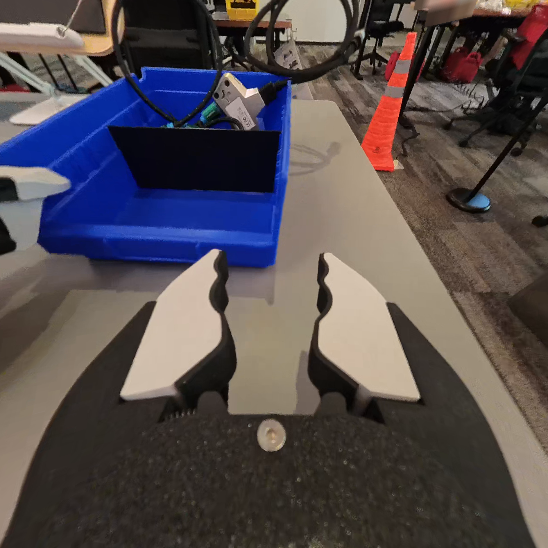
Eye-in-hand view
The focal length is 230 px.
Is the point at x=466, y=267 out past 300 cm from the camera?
No
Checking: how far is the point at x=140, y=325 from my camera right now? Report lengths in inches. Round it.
3 in
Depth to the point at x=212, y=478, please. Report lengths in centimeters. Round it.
4 cm
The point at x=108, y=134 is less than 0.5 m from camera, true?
Yes
